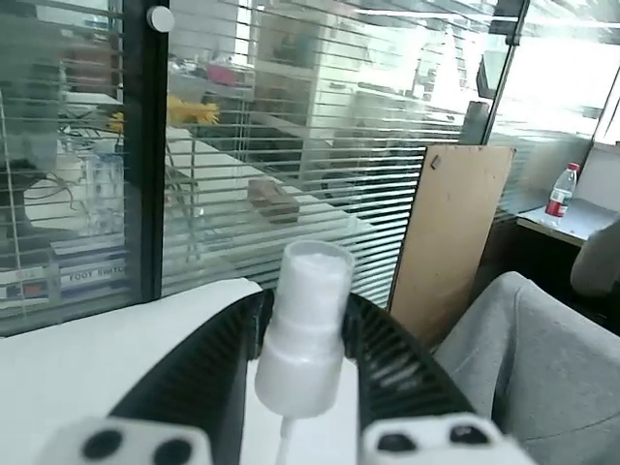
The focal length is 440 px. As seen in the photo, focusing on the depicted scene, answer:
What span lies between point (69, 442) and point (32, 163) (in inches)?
22.73

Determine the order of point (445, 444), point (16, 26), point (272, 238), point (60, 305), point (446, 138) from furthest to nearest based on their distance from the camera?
point (446, 138) > point (272, 238) > point (60, 305) > point (16, 26) > point (445, 444)

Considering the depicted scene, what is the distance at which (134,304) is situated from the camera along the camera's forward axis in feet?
2.309

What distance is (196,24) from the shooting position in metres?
0.583

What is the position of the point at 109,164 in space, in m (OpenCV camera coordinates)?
(-0.284, -0.094, 0.599)

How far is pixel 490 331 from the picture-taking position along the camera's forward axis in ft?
1.836

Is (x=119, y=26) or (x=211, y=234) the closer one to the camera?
(x=119, y=26)

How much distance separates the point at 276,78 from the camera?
713mm

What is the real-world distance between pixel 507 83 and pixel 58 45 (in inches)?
42.46

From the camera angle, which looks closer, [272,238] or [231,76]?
[231,76]

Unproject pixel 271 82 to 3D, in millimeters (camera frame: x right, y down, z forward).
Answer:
(-74, -244, 709)

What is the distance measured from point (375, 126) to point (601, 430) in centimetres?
65.4

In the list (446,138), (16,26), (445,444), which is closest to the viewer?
(445,444)

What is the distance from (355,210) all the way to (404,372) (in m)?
0.906

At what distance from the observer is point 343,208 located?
0.965m

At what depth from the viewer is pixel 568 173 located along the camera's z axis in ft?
5.524

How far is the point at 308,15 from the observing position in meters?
0.699

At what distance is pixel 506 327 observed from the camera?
55.6cm

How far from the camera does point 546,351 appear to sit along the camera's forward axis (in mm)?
528

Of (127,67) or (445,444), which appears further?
(127,67)

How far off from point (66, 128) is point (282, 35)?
340mm

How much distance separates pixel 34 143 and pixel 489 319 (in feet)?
1.988

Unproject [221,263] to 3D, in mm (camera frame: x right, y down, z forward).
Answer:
(-176, 57, 798)
